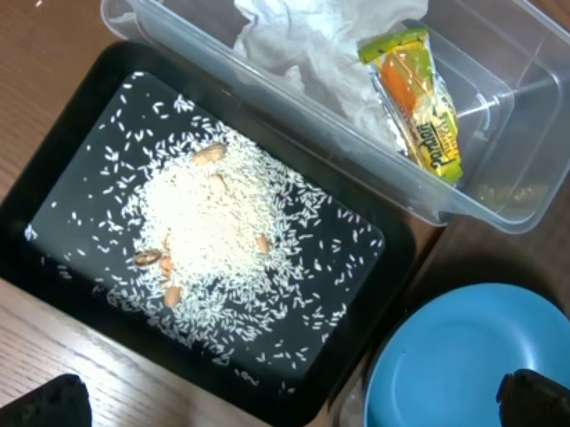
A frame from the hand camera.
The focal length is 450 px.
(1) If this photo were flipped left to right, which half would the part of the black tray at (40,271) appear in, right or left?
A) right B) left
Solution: A)
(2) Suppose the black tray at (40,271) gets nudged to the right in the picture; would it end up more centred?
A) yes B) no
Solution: A)
